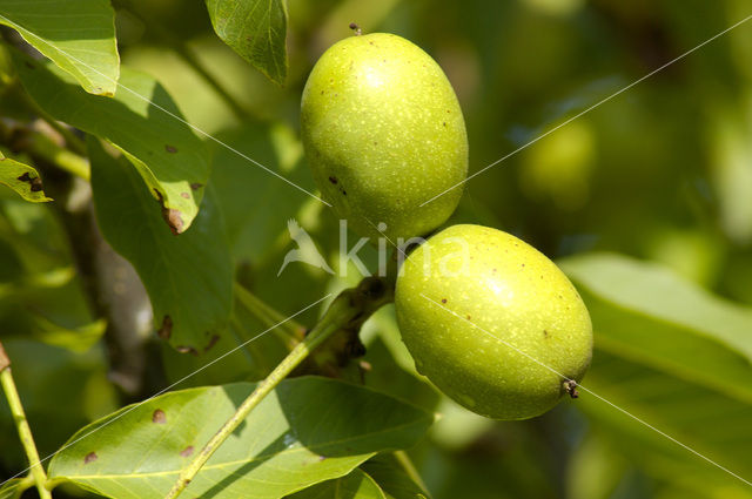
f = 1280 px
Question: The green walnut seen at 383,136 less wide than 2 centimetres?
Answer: No

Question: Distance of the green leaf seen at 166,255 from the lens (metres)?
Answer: 0.319 metres

